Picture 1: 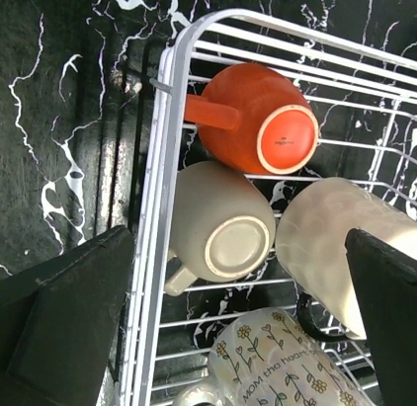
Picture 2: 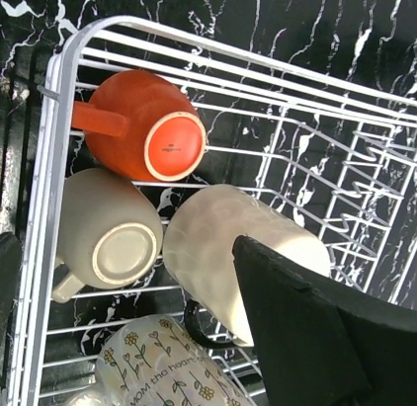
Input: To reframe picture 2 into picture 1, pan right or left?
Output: left
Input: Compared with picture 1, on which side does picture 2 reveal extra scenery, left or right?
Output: right
